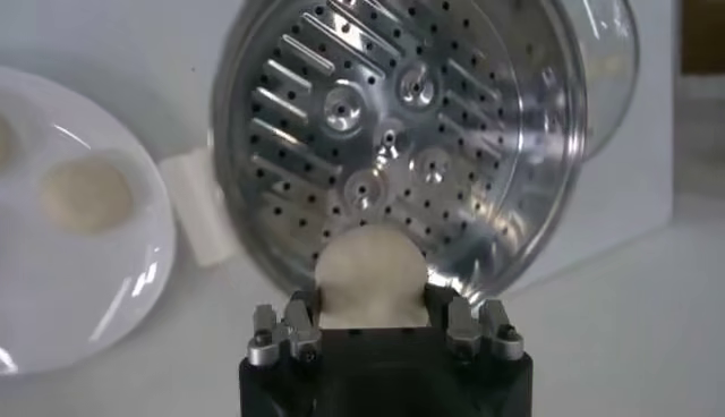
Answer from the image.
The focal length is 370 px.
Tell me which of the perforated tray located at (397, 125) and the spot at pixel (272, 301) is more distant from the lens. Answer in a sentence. Depth comparison of the perforated tray located at (397, 125) and the spot at pixel (272, 301): the farther is the spot at pixel (272, 301).
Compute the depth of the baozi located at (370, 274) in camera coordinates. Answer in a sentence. The baozi located at (370, 274) lies at roughly 232 mm from the camera.
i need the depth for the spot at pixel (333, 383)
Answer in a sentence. The distance from the camera to the spot at pixel (333, 383) is 132 mm.
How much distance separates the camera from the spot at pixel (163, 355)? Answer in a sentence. From the lens, the spot at pixel (163, 355) is about 463 mm away.
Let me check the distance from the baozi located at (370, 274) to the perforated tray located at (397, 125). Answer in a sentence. The real-world distance between the baozi located at (370, 274) and the perforated tray located at (397, 125) is approximately 155 mm.
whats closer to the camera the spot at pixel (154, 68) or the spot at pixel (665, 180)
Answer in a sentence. Between the spot at pixel (154, 68) and the spot at pixel (665, 180), the one more in the foreground is the spot at pixel (154, 68).
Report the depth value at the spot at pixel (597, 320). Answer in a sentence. The camera sees the spot at pixel (597, 320) at a depth of 651 mm.
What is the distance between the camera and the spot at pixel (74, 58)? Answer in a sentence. From the viewpoint of this photo, the spot at pixel (74, 58) is 372 mm away.
